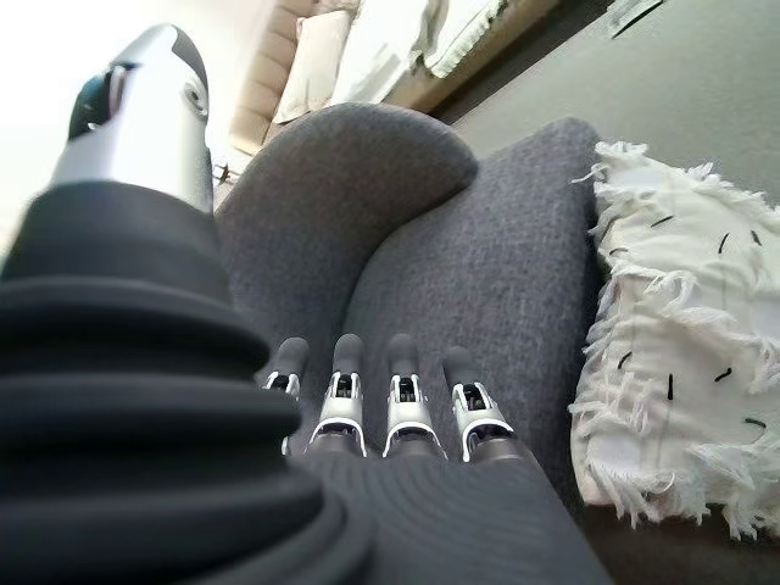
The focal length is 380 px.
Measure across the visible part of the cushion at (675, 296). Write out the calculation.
True size: about 38.3 cm
Edges: (675, 168), (675, 516)
Size in pixels = 516 - 168 = 348 px
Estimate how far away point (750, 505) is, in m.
0.37
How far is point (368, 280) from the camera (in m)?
0.93
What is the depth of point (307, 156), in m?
0.82
